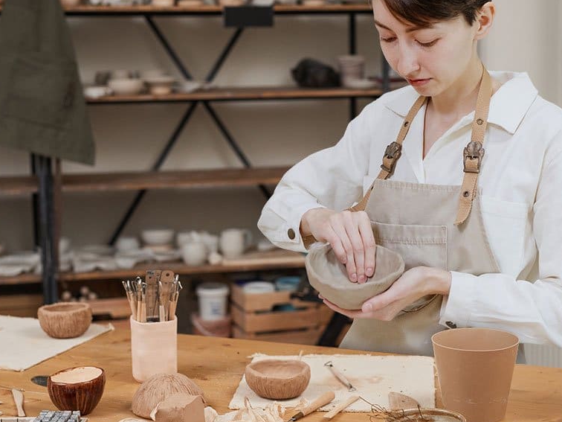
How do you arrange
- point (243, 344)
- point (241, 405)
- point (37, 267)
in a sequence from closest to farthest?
point (241, 405) → point (243, 344) → point (37, 267)

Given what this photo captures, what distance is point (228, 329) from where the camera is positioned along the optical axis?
4.28m

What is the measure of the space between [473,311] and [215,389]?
18.3 inches

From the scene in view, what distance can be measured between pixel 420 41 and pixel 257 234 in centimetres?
307

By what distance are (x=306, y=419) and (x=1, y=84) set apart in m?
2.81

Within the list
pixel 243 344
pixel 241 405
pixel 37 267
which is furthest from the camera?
pixel 37 267

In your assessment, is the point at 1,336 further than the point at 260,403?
Yes

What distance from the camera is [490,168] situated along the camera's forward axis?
1.75 m

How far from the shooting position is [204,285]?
4313 mm

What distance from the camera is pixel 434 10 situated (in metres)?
1.60

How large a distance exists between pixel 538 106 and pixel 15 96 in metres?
2.68

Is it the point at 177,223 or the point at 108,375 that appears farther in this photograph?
the point at 177,223

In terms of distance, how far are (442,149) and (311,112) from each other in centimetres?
285

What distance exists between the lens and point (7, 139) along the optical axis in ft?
12.8

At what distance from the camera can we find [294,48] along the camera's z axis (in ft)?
15.0

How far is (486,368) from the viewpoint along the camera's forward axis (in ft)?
4.63

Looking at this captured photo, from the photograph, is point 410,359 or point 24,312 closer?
point 410,359

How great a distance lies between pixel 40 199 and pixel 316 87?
1332mm

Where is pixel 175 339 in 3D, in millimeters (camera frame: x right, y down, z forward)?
(-190, 231, 1688)

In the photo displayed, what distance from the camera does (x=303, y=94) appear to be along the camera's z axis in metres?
4.21

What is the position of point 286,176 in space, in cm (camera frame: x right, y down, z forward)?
(1, -8, 210)

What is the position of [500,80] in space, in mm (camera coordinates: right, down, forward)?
(445, -263, 1860)

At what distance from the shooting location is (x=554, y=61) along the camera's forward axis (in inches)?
146
